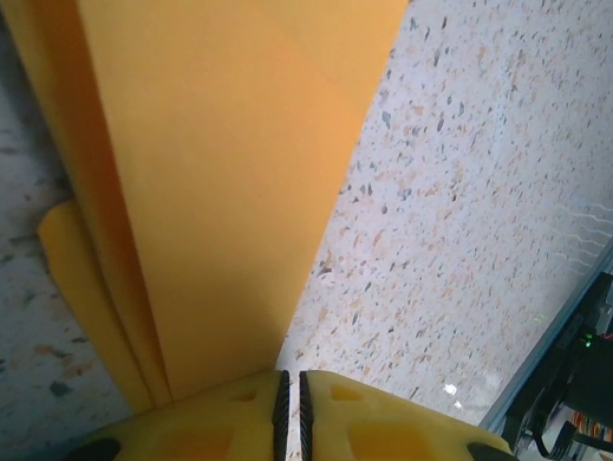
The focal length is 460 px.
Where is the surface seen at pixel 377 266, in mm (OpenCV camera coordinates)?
(17, 9, 111)

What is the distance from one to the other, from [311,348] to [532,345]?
248 mm

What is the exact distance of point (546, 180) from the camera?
0.193 metres

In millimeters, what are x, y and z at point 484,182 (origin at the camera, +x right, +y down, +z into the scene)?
(55, -15, 143)

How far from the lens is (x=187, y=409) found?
0.235 ft

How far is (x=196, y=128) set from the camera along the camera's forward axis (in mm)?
53

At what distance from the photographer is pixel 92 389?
6.2cm

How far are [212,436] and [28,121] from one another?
4.9cm

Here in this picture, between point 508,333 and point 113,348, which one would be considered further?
point 508,333

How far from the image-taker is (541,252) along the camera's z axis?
0.229m

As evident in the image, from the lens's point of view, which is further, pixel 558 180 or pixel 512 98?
pixel 558 180

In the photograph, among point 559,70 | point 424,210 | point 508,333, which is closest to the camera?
point 424,210

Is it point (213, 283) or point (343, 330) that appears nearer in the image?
point (213, 283)

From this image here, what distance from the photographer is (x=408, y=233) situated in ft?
0.381

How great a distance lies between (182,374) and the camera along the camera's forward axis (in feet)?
0.232

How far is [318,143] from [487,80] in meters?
0.073

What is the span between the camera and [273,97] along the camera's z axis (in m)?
0.059

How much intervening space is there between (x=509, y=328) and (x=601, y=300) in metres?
0.251

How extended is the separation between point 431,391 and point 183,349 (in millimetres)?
133

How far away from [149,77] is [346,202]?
0.053 meters

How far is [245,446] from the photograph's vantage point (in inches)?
2.45

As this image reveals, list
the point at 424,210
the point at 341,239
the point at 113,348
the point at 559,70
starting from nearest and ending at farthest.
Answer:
the point at 113,348
the point at 341,239
the point at 424,210
the point at 559,70

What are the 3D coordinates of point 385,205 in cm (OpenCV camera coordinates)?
(1.8, -0.6, 10.4)
